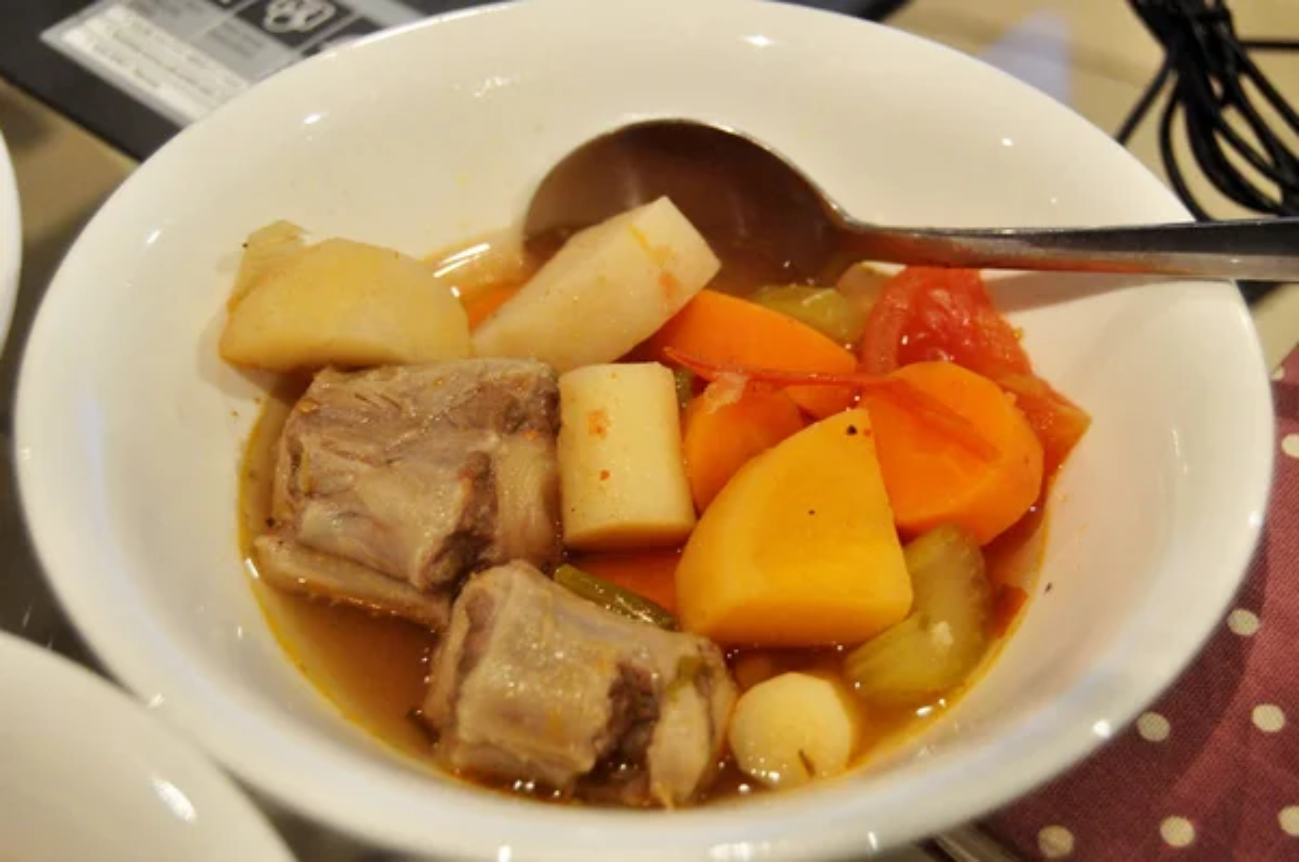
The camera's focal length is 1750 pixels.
grip width for the daikon radish piece at (602, 291):
2.4 centimetres
distance between the braised meat chunk at (574, 694) and the daikon radish piece at (602, 291):
9.2 centimetres
farther item, the daikon radish piece at (602, 291) vs the braised meat chunk at (574, 694):
the daikon radish piece
the boiled potato at (336, 306) camera depth:
32.8 centimetres
the tomato slice at (966, 343) z-depth:
34.1 centimetres
true length of the boiled potato at (336, 306):
4.5 centimetres
